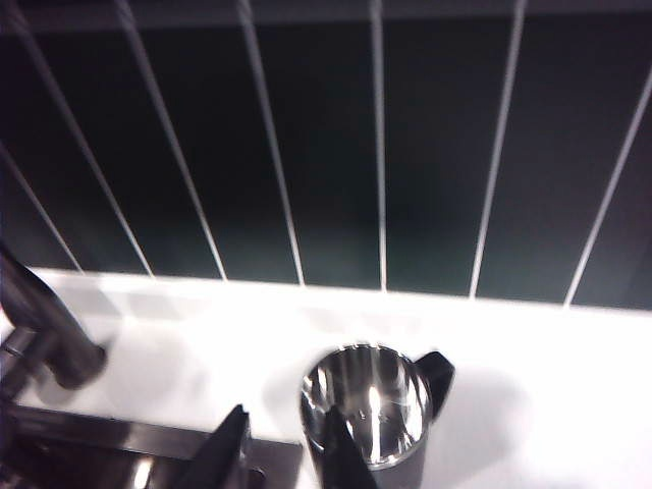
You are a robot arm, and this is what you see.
Along the camera's viewing axis, the mug at (376, 406) is 31.9 centimeters out.
Ranking the spot at (222, 399) and the spot at (359, 374) by depth, the farther comes out as the spot at (222, 399).
The spot at (32, 282) lies at roughly 38.0 centimeters from the camera.
Looking at the spot at (331, 252) and the spot at (375, 108), what sits nearer the lens is the spot at (375, 108).
Measured in 3D, the distance from the spot at (222, 399) to the mug at (376, 406) is 16.9 centimeters.
Looking through the camera, the spot at (63, 103) is about 33.4 centimeters away.
